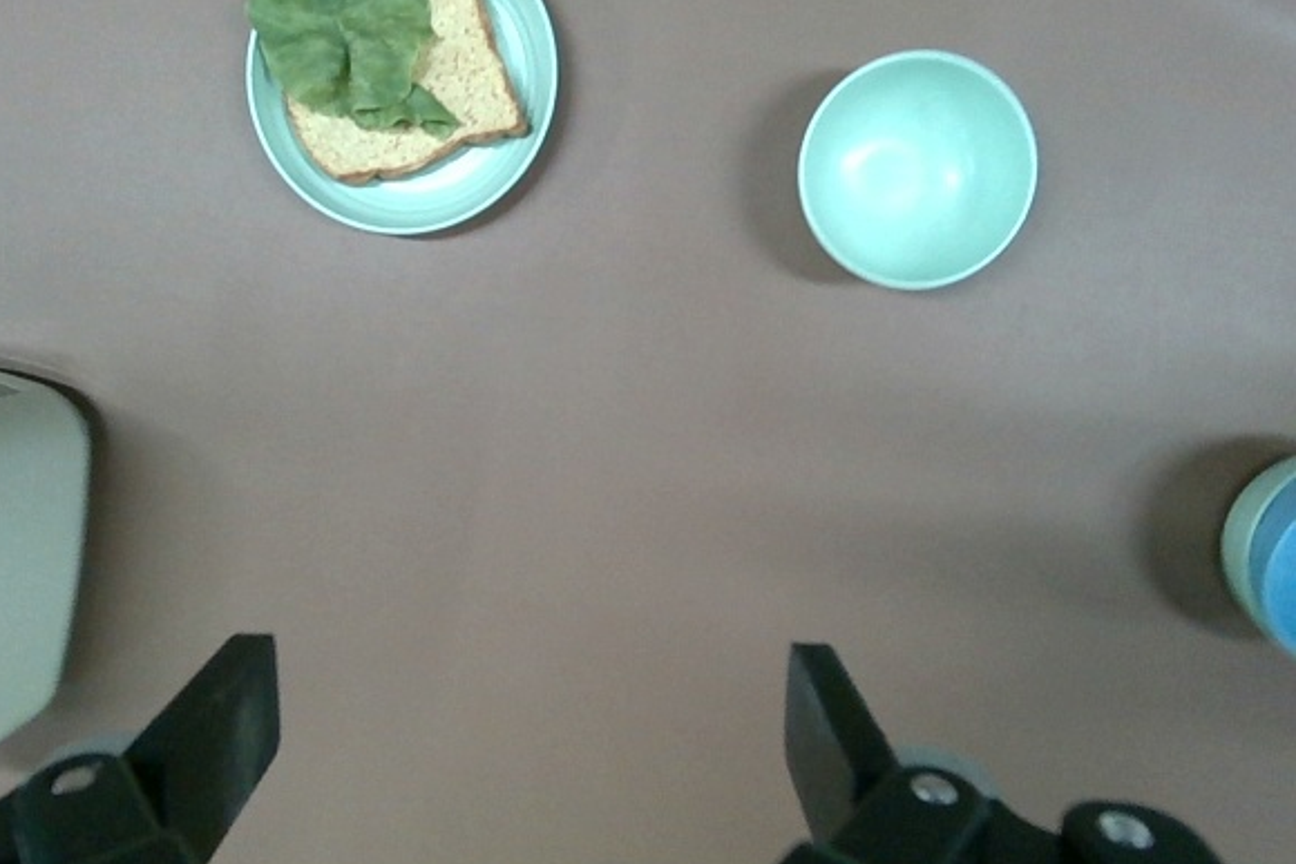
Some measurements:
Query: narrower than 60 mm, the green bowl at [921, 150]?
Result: no
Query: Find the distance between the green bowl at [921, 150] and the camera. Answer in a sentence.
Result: In this image, the depth of the green bowl at [921, 150] is roughly 534 mm.
